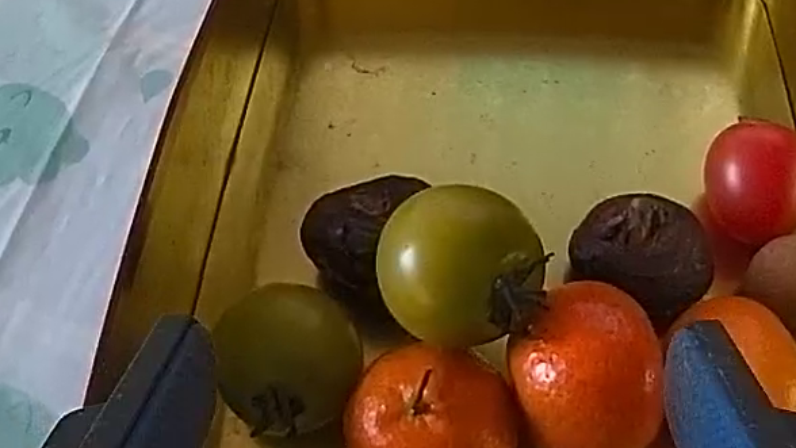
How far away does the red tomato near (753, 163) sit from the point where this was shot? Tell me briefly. Its depth is about 21.1 cm.
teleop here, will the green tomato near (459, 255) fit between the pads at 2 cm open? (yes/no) no
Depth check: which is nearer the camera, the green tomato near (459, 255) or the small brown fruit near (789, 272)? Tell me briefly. the green tomato
